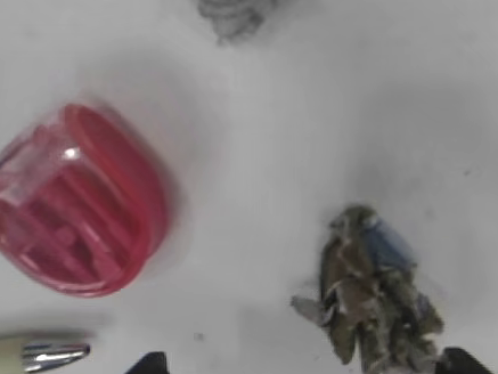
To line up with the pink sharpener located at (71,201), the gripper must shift left.
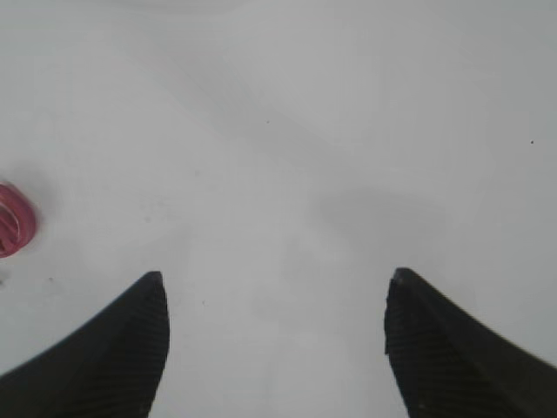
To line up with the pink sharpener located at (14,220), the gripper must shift left.
